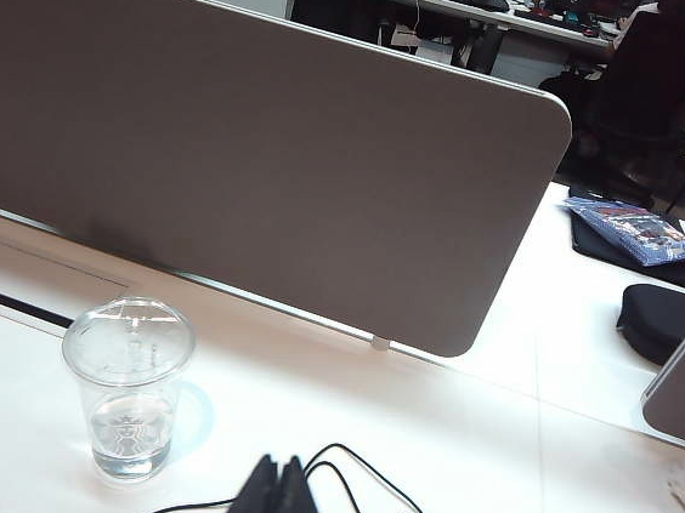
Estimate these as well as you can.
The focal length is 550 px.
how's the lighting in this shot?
it's bright on the white desk, with some areas looking washed out, while the far background is much darker.
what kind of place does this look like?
an office with white desks
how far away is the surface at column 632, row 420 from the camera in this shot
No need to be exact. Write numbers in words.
Six hundred seventy-two millimetres.
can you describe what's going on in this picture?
a clear plastic cup with a domed lid and a little clear liquid in it sits on a white desk, in front of a grey divider panel. thin black cables and dark gripper tips show at the bottom edge. beyond the divider there's another desk area with a plastic-wrapped item and some dark objects.
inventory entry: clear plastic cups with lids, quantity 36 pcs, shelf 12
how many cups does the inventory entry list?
the entry lists 36 pcs of clear plastic cups.
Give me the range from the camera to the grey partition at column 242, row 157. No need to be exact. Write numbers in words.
Five hundred eighty-one millimetres.
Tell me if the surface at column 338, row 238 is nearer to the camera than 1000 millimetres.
Yes.
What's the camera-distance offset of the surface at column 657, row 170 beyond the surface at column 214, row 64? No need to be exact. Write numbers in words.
Two thousand two hundred eighty-nine millimetres.
